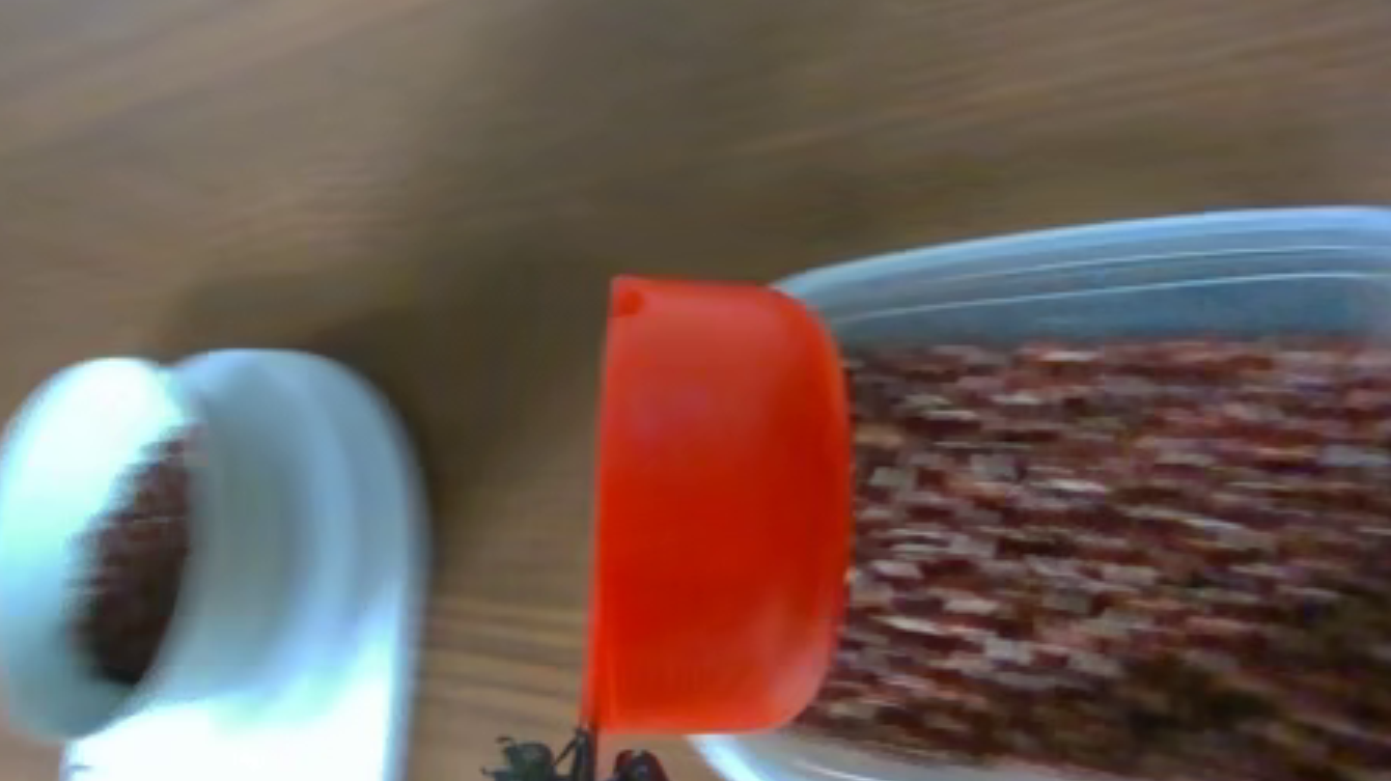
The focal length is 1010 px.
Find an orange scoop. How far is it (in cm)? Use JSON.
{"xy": [720, 524], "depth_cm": 10.4}
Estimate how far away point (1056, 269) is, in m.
0.193
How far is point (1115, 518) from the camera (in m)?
0.207
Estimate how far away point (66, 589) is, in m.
0.358
